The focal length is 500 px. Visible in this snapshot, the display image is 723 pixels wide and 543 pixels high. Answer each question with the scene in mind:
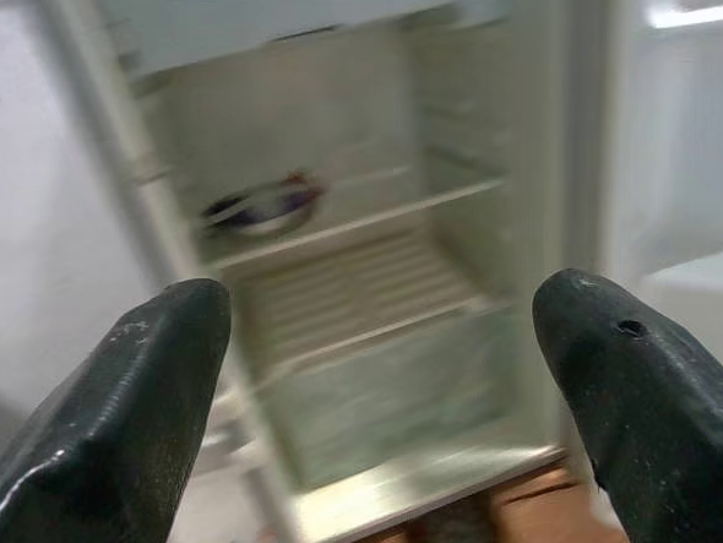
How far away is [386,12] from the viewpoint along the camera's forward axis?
49.3cm

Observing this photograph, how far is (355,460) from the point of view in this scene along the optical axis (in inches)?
30.01

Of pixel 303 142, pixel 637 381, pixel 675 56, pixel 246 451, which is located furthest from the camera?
pixel 303 142

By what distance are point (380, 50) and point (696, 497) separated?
0.829 m

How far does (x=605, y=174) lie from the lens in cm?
41.5

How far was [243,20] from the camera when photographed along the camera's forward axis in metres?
0.458

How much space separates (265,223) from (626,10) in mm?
397

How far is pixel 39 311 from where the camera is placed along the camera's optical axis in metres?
0.882

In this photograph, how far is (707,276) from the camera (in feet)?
1.372

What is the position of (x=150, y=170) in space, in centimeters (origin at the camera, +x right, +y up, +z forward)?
(-18.3, 8.7, 43.0)

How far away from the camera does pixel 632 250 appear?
1.410ft

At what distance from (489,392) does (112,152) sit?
0.635 m

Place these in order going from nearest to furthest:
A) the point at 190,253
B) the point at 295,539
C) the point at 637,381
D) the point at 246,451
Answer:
the point at 637,381 → the point at 190,253 → the point at 246,451 → the point at 295,539

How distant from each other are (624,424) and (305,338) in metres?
0.630

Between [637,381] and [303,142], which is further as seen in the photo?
[303,142]

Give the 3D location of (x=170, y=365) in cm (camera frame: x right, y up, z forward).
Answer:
(-2.7, -1.3, 7.0)

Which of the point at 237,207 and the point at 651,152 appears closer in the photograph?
the point at 651,152

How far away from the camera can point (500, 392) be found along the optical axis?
0.803 metres

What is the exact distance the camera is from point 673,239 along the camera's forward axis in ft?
1.448

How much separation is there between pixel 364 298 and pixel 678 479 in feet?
2.263

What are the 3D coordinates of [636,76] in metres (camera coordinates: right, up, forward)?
(0.199, 0.141, 0.361)

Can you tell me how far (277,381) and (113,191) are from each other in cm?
32.3
